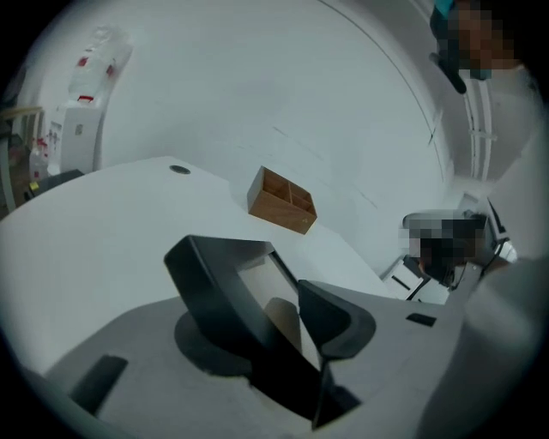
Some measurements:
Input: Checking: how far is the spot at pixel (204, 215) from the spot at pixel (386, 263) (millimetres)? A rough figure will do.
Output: 2251 millimeters
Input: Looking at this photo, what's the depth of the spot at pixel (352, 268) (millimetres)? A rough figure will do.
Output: 383 millimeters
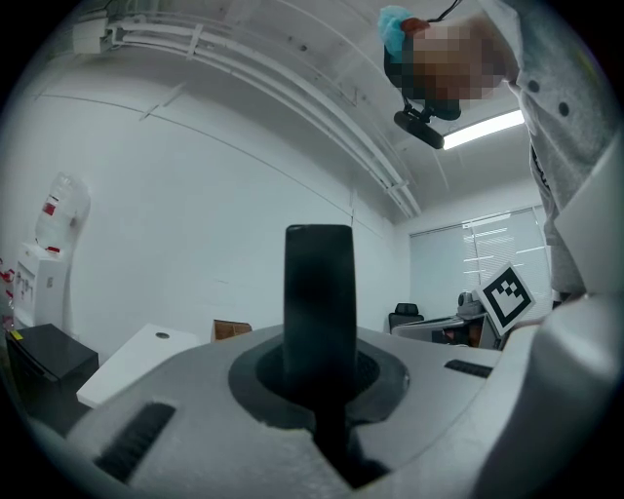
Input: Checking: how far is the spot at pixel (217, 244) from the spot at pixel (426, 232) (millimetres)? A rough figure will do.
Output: 3019 millimeters
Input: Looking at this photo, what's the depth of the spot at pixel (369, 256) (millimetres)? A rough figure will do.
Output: 2021 millimeters
